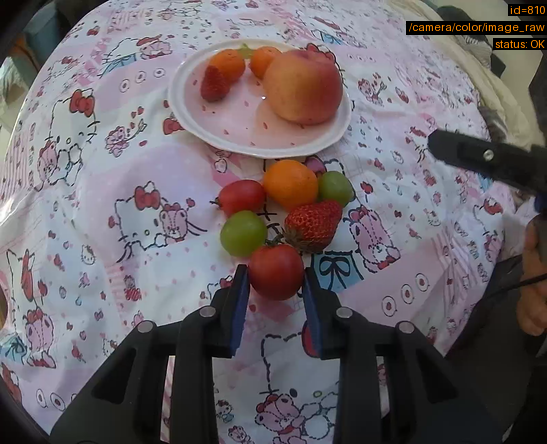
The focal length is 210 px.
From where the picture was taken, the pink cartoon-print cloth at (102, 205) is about 12.7 cm away.
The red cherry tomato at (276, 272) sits 10.6 cm from the camera.
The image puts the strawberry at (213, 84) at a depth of 17.4 cm.
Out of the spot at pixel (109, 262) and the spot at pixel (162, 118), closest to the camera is the spot at pixel (109, 262).
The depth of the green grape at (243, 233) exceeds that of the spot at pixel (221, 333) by 7.2 cm.
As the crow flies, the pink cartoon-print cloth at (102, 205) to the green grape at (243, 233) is 12.0 cm.
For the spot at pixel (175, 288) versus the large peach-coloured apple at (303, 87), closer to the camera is the spot at pixel (175, 288).
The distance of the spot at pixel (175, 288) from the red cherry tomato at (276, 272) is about 8.1 cm.
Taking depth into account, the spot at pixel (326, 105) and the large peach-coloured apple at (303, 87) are 3.1 cm apart.
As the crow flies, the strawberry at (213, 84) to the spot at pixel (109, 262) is 18.9 cm.
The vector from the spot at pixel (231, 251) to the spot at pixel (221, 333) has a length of 8.0 cm.
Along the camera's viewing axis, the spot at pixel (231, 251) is 14.5 cm out.
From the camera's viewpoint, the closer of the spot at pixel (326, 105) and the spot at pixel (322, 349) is the spot at pixel (322, 349).
